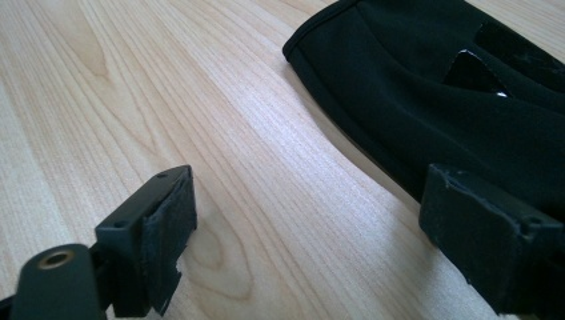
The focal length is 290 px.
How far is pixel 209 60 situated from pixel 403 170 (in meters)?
0.101

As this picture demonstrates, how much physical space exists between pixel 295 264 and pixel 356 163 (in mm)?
45

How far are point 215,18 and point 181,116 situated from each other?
0.067 metres

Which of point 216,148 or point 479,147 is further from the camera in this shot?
point 216,148

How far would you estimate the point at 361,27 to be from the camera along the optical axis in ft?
0.427

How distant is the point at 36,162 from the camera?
0.372 feet

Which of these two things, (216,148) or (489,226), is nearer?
(489,226)

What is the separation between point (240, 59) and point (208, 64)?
16mm

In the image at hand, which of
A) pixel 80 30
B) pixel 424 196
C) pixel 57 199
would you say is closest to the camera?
pixel 424 196

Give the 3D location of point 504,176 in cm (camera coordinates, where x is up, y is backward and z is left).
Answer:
(-0.5, -8.7, -6.7)

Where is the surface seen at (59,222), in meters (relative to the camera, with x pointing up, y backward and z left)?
(-0.022, -0.102, 0.079)

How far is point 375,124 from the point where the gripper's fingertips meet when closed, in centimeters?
3.5

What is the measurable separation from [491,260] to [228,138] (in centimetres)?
9.3

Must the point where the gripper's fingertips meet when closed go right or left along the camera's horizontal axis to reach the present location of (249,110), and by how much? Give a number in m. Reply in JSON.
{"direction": "left", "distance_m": 0.023}

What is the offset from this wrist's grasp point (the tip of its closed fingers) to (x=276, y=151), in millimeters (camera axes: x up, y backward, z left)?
(10, -3, 11)

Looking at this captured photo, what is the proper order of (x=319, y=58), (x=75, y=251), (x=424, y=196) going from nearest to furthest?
(x=75, y=251), (x=424, y=196), (x=319, y=58)

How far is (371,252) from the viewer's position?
97mm

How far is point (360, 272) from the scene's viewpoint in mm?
93

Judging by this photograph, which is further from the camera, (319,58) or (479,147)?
(319,58)

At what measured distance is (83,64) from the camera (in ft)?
0.459

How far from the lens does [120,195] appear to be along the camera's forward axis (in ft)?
0.349

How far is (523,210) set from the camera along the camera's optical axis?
0.060m

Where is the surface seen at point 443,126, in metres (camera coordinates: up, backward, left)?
(0.011, -0.097, -0.054)

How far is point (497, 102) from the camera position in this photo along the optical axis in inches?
3.68

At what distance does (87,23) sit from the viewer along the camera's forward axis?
15.5 centimetres

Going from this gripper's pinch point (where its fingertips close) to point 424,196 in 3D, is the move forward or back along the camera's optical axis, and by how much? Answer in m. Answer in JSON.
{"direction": "back", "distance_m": 0.027}
